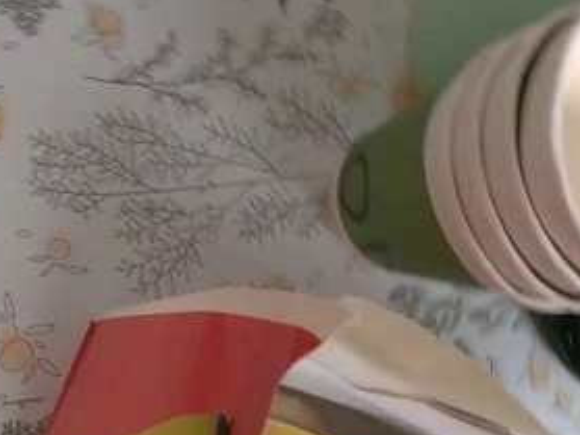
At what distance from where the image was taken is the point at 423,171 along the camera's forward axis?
0.878 feet

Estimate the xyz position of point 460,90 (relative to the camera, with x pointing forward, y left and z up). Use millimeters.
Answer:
(253, -52, 39)

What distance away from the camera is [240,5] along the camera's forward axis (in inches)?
13.67

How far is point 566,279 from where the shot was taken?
0.227 m

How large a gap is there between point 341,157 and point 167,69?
0.282ft

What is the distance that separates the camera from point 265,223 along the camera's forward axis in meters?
0.344

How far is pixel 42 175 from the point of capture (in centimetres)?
30.9

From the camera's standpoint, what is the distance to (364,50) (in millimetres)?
369

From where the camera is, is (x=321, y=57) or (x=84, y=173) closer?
(x=84, y=173)

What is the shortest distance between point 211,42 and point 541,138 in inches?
6.70

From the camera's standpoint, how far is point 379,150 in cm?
30.4

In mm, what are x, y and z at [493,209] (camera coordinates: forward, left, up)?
(237, -57, 3)

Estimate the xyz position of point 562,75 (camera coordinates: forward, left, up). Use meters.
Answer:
(0.210, -0.068, 0.036)

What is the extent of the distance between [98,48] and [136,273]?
3.64 inches

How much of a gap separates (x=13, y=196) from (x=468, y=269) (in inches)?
6.66

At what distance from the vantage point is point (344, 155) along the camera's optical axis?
1.183ft

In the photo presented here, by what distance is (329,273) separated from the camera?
0.353 metres

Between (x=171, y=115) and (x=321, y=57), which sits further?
(x=321, y=57)

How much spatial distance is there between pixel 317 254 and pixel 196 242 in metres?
0.054

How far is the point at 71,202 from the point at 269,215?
0.083 metres
